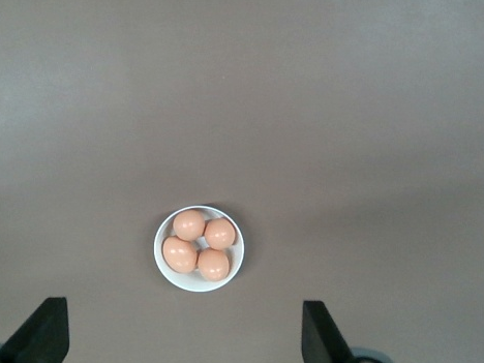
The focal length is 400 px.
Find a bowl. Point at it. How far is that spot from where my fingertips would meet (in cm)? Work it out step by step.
Where the fingertips would meet: at (188, 308), depth ≈ 16.4 cm
Bowl: at (192, 280), depth ≈ 54.9 cm
Ahead = object depth − fingertip depth = 54.9 − 16.4 = 38.5 cm
Right of the fingertips ≈ -1.9 cm
Down from the fingertips ≈ 10.2 cm
Total distance = √(ahead² + right² + down²) = √(38.5² + (-1.9)² + 10.2²) = 39.9 cm
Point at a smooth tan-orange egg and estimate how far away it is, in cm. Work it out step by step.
Location: (189, 222)
Edge pixels: (175, 230), (204, 219)
Size in the image = √((204 − 175)² + (230 − 219)²) = 31 px
Actual size ≈ 4.0 cm
Distance = focal length × actual size ÷ size in the image = 400 × 4.0 ÷ 31 = 51.6 cm
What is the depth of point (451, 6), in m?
0.531
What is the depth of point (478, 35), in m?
0.536
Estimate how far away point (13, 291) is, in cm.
58.5
